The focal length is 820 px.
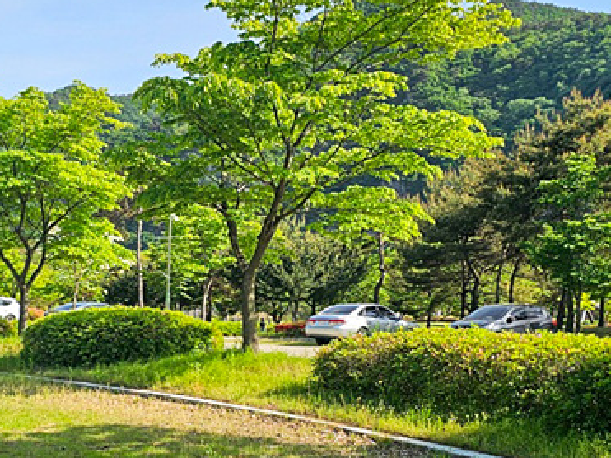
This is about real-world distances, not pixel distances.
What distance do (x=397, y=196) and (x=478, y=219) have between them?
19.4 meters

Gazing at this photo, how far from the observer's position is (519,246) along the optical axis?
117ft

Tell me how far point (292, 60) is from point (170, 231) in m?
27.4

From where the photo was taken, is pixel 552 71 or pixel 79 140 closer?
pixel 79 140

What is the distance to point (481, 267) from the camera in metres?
41.0

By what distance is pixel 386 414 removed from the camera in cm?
1069

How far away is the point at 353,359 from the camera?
1227cm

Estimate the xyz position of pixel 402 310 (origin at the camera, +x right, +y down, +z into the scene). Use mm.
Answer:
(5144, 4594, 46662)

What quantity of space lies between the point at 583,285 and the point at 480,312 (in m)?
6.56

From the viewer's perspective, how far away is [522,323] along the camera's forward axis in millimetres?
27592

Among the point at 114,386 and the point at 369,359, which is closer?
the point at 369,359

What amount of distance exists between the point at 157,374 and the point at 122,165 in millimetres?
4301

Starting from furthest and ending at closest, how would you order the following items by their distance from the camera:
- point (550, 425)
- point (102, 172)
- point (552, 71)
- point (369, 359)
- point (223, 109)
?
point (552, 71) → point (102, 172) → point (223, 109) → point (369, 359) → point (550, 425)

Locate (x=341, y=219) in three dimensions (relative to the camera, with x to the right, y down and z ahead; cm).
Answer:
(65, -14, 1696)

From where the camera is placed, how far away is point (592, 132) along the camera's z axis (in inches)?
1368

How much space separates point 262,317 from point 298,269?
20.2 feet

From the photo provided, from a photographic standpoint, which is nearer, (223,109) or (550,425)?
(550,425)

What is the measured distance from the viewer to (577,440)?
8407 mm

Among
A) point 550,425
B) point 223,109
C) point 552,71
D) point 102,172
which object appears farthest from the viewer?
point 552,71

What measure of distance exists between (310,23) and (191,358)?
6621 millimetres

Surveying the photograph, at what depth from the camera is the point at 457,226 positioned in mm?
37520

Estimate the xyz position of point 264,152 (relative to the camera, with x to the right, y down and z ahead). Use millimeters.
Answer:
(-834, -1419, 15906)

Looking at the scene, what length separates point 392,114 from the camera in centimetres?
1580
